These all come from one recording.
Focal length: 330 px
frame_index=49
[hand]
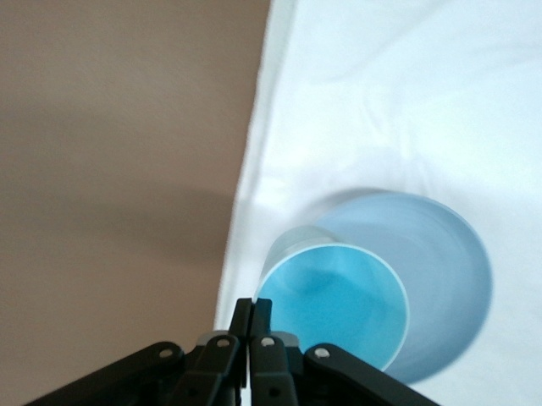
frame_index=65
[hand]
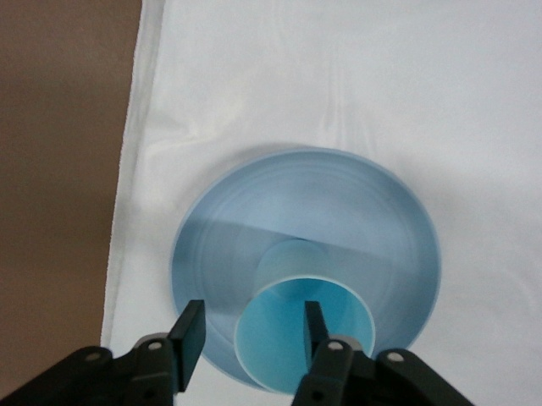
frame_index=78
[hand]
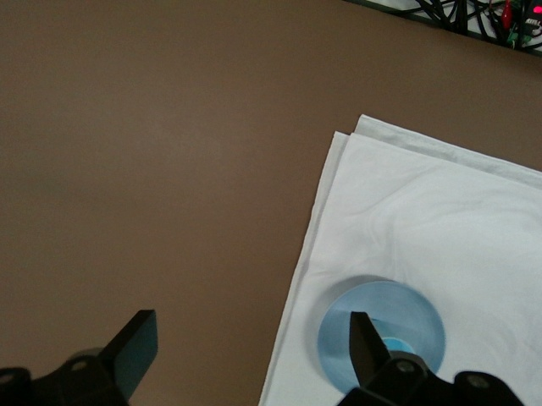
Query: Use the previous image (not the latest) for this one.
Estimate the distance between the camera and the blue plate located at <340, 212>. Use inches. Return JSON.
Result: {"result_in": 10}
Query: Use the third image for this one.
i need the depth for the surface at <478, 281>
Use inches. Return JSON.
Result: {"result_in": 20}
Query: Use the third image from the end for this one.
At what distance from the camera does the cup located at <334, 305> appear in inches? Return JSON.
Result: {"result_in": 9}
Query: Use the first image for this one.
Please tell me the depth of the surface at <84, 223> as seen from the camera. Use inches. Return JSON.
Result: {"result_in": 12}
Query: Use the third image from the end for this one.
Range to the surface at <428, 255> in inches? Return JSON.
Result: {"result_in": 12}
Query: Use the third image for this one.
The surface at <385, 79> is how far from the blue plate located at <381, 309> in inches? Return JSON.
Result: {"result_in": 14}
